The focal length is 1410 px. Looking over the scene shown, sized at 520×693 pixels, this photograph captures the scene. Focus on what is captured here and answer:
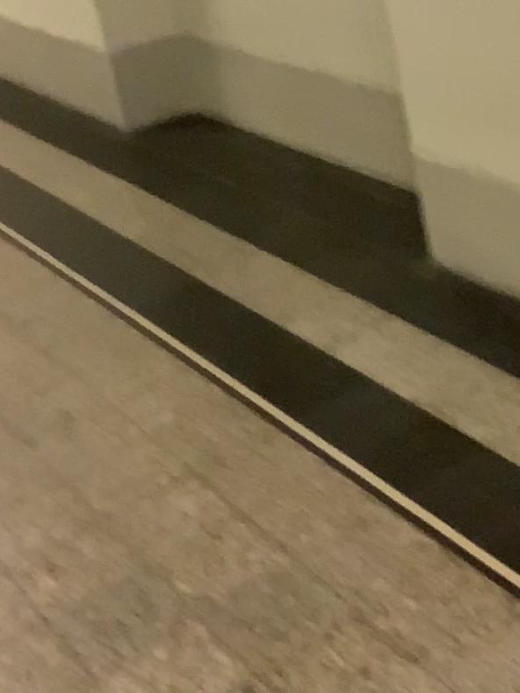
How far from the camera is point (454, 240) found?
3.32 meters

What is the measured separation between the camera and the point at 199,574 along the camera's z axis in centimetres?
257

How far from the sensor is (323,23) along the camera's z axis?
3894 millimetres

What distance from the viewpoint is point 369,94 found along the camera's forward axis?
3.83 metres

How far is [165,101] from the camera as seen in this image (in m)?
4.91

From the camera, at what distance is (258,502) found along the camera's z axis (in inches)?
107

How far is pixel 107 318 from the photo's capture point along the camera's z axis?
359 centimetres

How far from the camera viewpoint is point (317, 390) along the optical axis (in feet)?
9.98

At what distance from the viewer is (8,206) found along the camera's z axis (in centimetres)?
445

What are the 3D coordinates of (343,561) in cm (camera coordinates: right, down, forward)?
(15, 37, 251)
